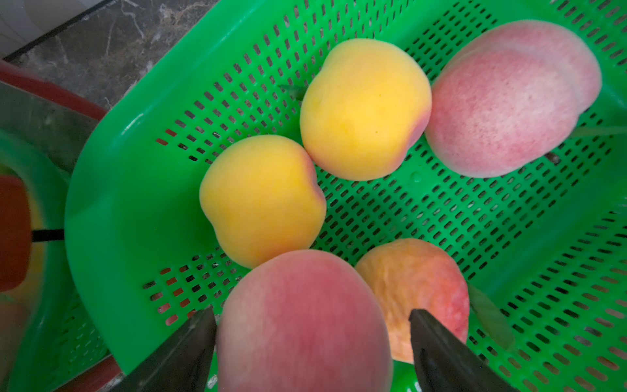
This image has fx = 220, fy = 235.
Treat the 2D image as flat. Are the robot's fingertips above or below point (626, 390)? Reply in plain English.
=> The robot's fingertips appear above point (626, 390) in the 2D image.
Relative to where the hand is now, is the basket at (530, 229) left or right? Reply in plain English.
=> The basket at (530, 229) lies to the gripper's right.
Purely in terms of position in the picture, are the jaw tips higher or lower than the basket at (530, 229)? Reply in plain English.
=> In the picture, the jaw tips appear lower than the basket at (530, 229).
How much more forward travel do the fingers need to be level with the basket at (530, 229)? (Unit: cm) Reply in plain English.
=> The forward offset of the basket at (530, 229) from the gripper's fingertips along the tool axis is 8.0 cm.
